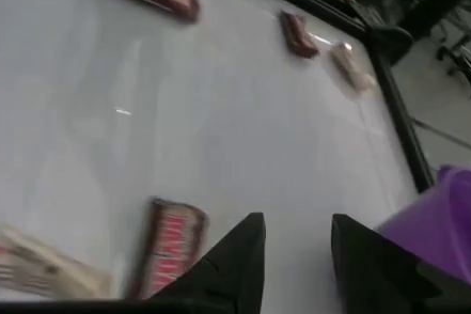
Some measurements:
Which of these is nearer to the robot's fingertips: the pale twisted candy seen at x=17, y=262 or the brown bar seen at x=171, y=241? Return JSON.
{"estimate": "brown bar"}
